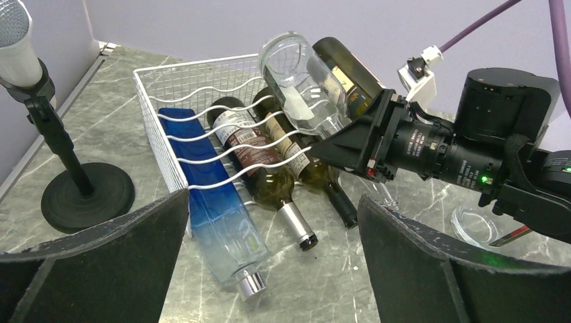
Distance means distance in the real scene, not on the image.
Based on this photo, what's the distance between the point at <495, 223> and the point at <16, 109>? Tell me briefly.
About 87.4 centimetres, straight-line.

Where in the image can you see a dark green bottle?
<351, 67>

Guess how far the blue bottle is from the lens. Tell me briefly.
I'd say 39.2 centimetres.

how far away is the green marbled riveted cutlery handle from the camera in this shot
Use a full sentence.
I can't see the green marbled riveted cutlery handle here.

